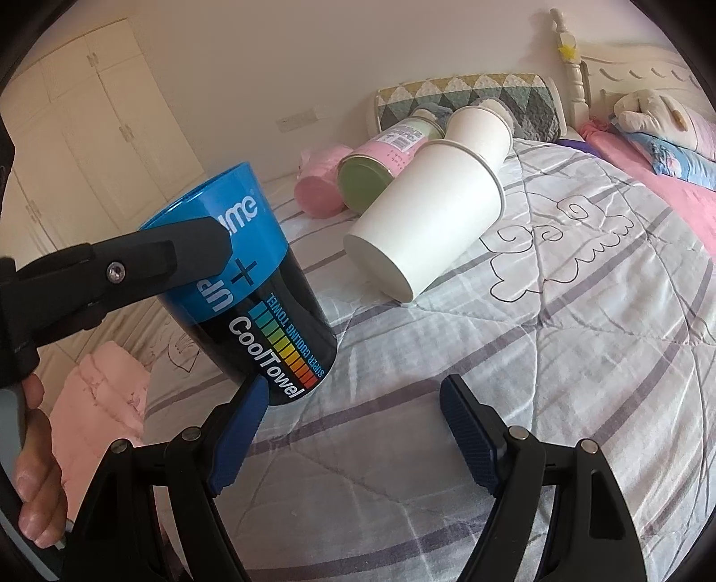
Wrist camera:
Q1. Need the closer of the spot at pixel (421, 256) and the spot at pixel (125, 396) to the camera. Tell me briefly.
A1. The spot at pixel (421, 256) is closer.

Q2. Tell me the distance between the camera and the spot at pixel (501, 263). Give it in inches. Tell me briefly.
A2. Around 6.0 in.

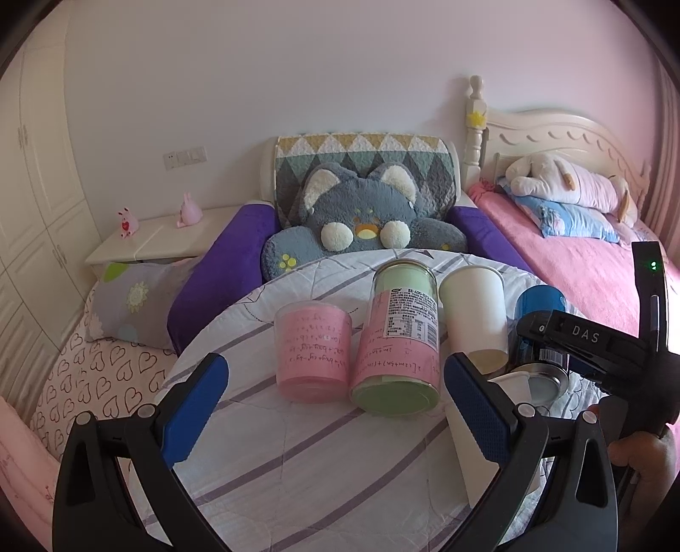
Q3. Need the closer of the spot at pixel (131, 149) and the spot at pixel (187, 275) to the camera. Tell me briefly.
A3. The spot at pixel (187, 275) is closer.

Q4. Tell me the distance between the camera and the spot at pixel (390, 173). Give it in inches. Tell me briefly.
A4. Around 30.7 in.

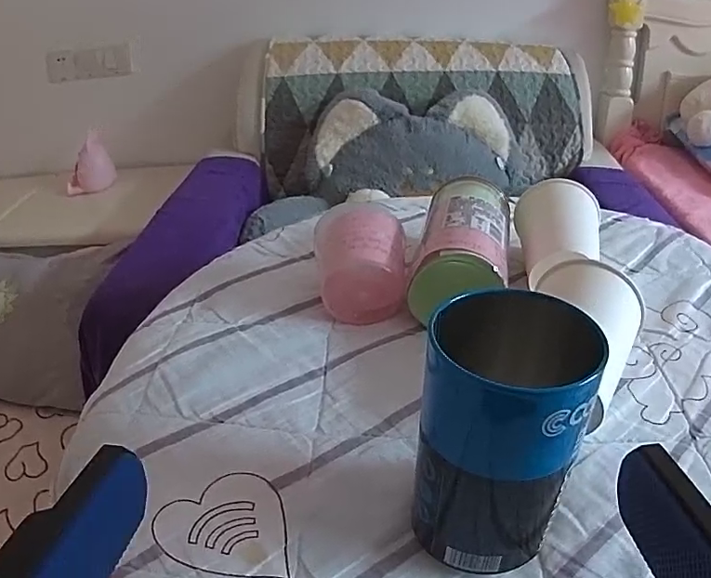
Q5. Need the closer of the spot at pixel (388, 272) and the spot at pixel (462, 61) to the camera. Tell me briefly.
A5. The spot at pixel (388, 272) is closer.

Q6. Tell me the distance between the camera and the spot at pixel (497, 95). Give it in inches. Tell me briefly.
A6. Around 43.1 in.

